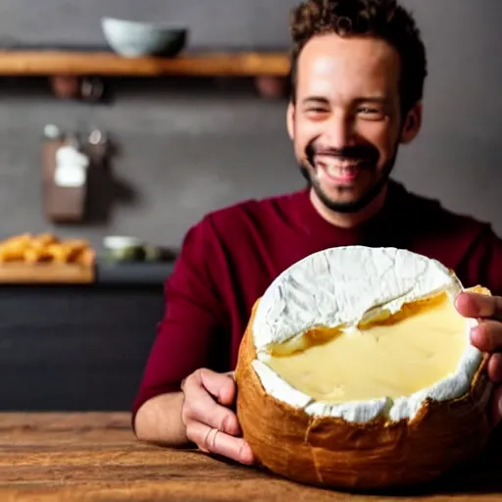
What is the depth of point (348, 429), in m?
0.863
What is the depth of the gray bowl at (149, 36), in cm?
272.5
